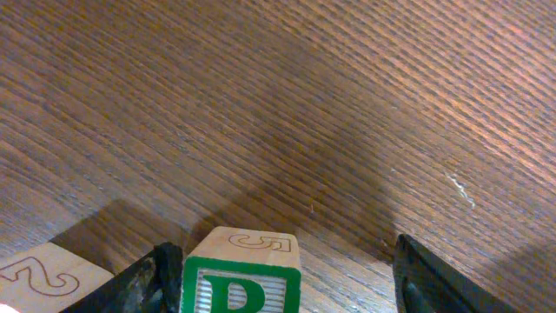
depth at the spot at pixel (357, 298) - 0.11 metres.
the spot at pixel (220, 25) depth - 0.11 metres.
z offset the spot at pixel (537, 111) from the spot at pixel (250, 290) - 0.03 metres.
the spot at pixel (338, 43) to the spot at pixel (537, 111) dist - 0.08 metres.
